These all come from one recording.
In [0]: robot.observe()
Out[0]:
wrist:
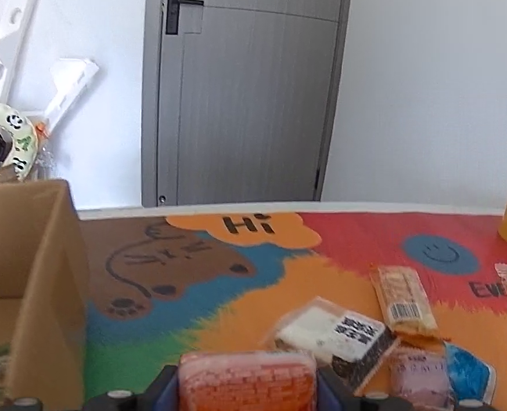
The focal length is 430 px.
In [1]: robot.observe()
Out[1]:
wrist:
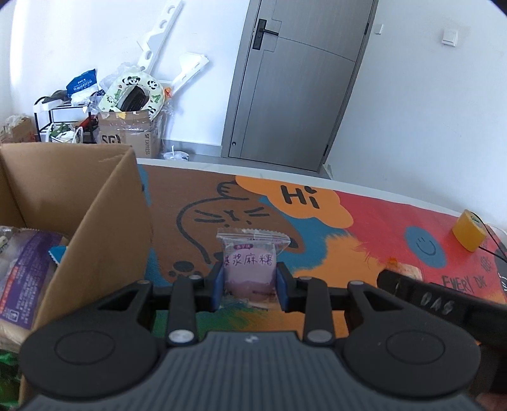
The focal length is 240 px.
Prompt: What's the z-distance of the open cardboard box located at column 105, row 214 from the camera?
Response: about 3.6 inches

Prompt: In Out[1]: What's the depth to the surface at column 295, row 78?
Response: about 56.0 inches

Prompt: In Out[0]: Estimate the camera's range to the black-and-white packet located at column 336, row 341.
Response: about 10.1 inches

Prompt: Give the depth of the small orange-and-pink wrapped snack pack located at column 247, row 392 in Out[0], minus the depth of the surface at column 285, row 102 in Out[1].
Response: -55.6 inches

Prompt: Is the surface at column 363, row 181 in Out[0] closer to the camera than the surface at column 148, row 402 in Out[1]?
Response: nope

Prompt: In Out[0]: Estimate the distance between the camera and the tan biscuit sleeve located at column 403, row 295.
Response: about 12.7 inches

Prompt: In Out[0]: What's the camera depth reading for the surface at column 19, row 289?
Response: about 11.5 inches

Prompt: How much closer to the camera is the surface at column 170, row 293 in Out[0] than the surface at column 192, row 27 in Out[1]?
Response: 31.7 inches

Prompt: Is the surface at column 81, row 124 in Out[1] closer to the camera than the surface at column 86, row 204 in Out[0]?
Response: yep

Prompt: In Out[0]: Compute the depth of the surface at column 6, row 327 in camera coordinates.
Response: about 10.3 inches

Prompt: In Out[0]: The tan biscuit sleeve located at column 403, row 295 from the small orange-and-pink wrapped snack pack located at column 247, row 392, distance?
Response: about 9.1 inches

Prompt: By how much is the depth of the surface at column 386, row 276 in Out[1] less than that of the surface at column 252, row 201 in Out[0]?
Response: 75.2 inches

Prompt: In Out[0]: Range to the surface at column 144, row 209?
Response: about 18.9 inches

